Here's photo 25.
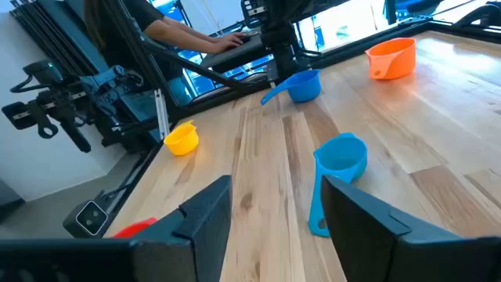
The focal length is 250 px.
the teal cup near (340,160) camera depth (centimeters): 32.3
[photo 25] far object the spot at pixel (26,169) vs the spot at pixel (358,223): spot at pixel (26,169)
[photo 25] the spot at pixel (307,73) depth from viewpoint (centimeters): 57.1
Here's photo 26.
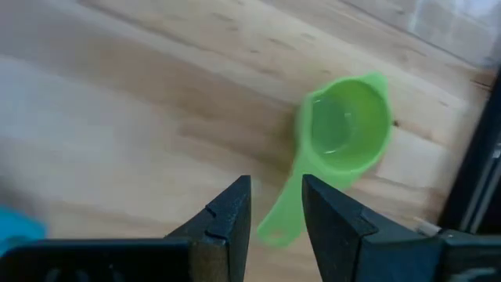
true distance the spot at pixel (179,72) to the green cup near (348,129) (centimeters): 13.2
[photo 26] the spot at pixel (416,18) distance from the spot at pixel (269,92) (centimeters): 13.8
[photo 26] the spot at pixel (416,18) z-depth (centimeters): 20.5
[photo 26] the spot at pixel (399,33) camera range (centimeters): 20.5
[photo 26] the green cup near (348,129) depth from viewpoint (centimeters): 19.8
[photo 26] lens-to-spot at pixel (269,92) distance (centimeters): 18.7
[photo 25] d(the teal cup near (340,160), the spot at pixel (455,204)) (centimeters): 12.4
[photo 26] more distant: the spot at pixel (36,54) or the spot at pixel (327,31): spot at pixel (327,31)
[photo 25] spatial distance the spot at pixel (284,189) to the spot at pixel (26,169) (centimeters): 370.0
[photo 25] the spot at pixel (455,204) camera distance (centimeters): 23.4
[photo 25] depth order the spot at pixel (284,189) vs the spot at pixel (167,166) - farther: spot at pixel (167,166)
